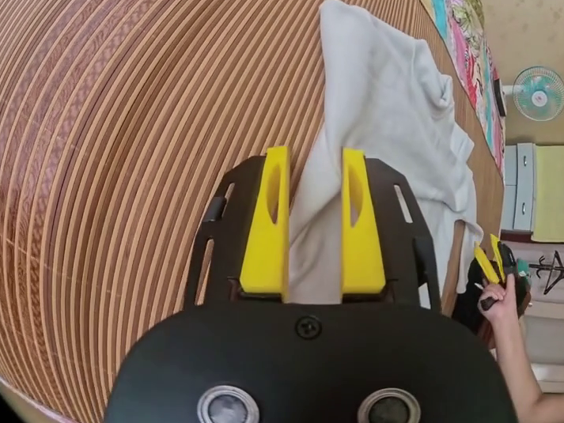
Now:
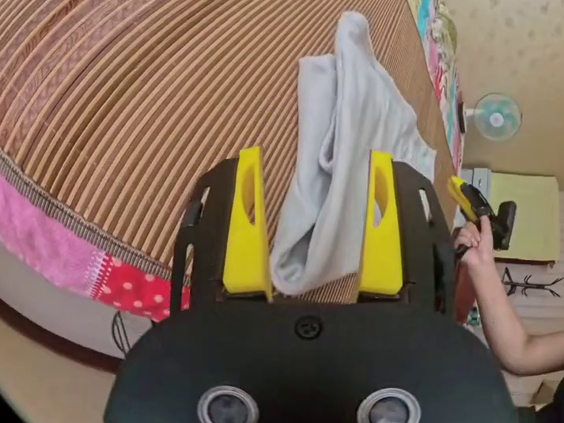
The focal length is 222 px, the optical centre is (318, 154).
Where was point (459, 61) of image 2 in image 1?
[489, 33]
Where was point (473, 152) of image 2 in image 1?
[515, 128]
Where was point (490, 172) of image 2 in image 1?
[534, 147]
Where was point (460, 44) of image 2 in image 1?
[488, 14]
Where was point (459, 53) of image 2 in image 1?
[487, 25]
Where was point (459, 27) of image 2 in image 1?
out of view
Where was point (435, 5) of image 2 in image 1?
out of view
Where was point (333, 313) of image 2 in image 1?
on the gripper
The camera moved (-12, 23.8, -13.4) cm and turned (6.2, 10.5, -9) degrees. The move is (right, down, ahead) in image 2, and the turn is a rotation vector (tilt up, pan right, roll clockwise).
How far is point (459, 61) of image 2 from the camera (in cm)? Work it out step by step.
In image 1: (489, 33)
Lens distortion: too large to triangulate
Depth by eye ~ 144.2 cm
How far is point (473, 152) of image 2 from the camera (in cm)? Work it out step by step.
In image 1: (515, 128)
Lens distortion: too large to triangulate
Depth by eye ~ 215.2 cm
